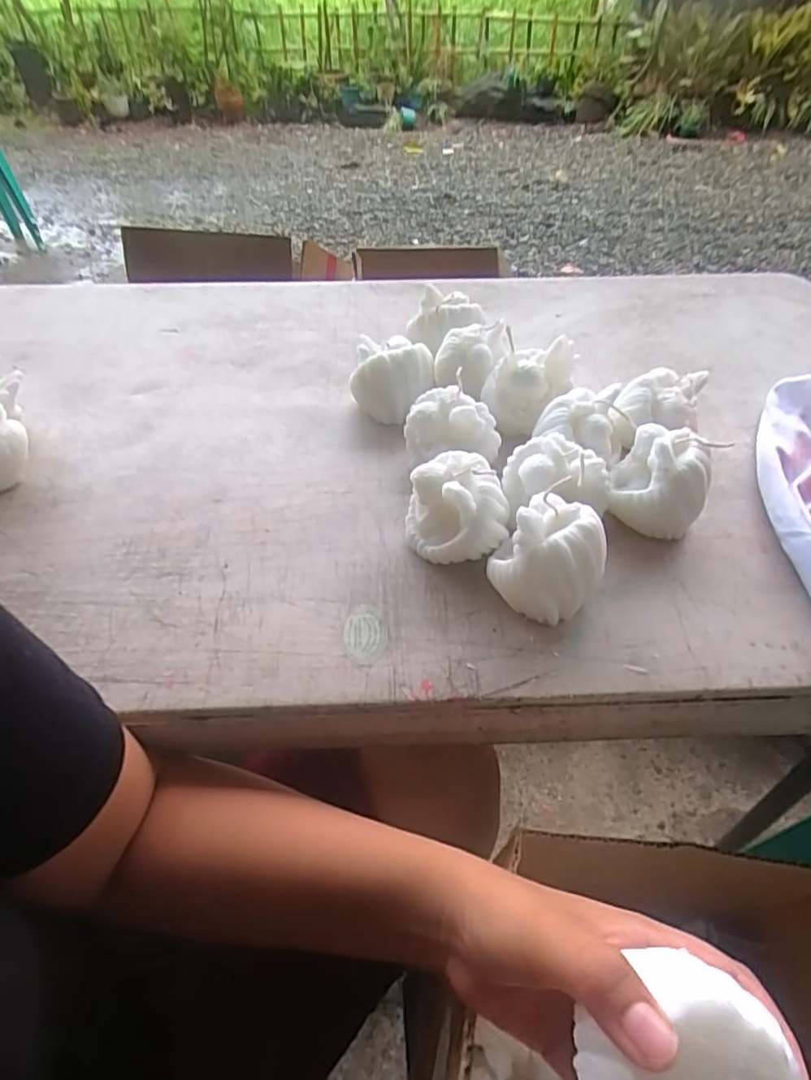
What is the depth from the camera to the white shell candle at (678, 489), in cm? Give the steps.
Opposite edges: (688, 428), (638, 533)
Actual size across the view: about 7.7 cm
Size in pixels = sqrt((688 - 638)^2 + (533 - 428)^2) = 116 px
Focal length: about 590 px
Distance = focal length * actual size / size in pixels = 590 * 7.7 / 116 = 39.2 cm
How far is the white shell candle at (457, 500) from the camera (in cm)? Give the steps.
Opposite edges: (457, 451), (457, 563)
Actual size across the view: about 7.1 cm
Size in pixels = 563 - 451 = 112 px
Distance = focal length * actual size / size in pixels = 590 * 7.1 / 112 = 37.4 cm
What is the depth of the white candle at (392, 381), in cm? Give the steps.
Opposite edges: (397, 335), (397, 426)
Actual size across the view: about 7.5 cm
Size in pixels = 426 - 335 = 91 px
Distance = focal length * actual size / size in pixels = 590 * 7.5 / 91 = 48.6 cm
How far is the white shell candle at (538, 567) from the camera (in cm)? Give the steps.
Opposite edges: (587, 504), (520, 614)
Actual size across the view: about 7.5 cm
Size in pixels = sqrt((587 - 520)^2 + (614 - 504)^2) = 129 px
Distance = focal length * actual size / size in pixels = 590 * 7.5 / 129 = 34.3 cm
